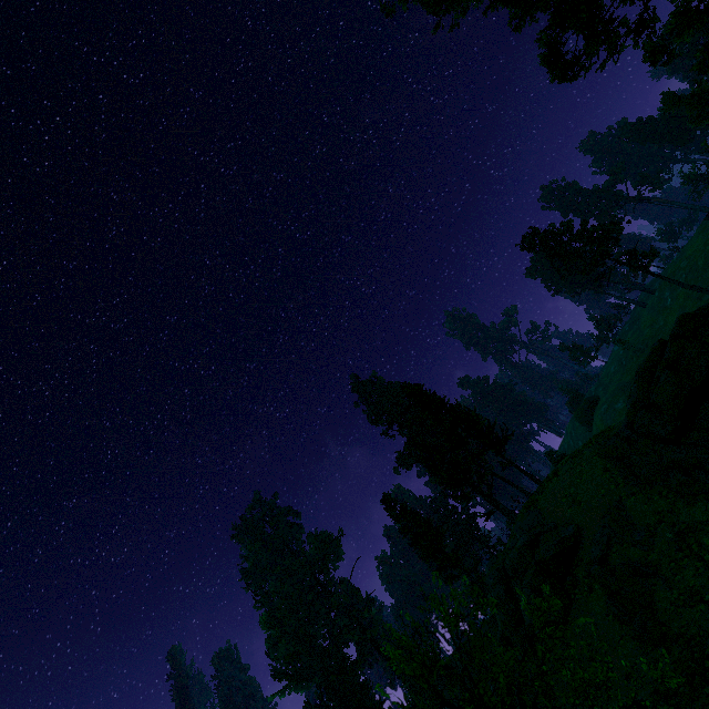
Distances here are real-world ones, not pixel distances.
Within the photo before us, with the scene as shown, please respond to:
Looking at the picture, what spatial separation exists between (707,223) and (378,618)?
277 ft

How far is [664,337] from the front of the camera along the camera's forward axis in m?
54.4

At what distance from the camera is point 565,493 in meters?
24.4

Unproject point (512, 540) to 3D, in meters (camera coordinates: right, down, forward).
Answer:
(12.50, 14.69, 28.06)

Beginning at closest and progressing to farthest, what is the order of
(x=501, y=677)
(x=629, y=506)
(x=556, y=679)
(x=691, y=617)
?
(x=501, y=677) → (x=691, y=617) → (x=629, y=506) → (x=556, y=679)

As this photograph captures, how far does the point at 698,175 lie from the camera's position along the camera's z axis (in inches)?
2712

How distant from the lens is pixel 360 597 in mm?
62281

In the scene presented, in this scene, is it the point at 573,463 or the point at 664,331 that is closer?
the point at 573,463

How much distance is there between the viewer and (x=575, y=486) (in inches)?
941

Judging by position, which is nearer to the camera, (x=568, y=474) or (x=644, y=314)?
(x=568, y=474)

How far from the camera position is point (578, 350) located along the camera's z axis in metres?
79.3

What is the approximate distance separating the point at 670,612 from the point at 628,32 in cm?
3098

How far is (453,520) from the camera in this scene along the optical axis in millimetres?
70000

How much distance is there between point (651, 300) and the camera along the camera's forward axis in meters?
64.0

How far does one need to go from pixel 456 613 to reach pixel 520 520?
20614mm

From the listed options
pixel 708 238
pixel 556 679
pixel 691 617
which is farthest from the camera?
pixel 708 238

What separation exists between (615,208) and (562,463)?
3051 inches

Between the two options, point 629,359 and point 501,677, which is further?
point 629,359

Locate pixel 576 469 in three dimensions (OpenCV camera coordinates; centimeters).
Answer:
(1557, 804, 2484)

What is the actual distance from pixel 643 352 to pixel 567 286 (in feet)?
79.4

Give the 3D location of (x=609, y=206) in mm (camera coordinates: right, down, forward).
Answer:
(57220, -33140, 79438)

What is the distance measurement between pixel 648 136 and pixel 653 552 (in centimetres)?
9319

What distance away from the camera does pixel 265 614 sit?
62906mm
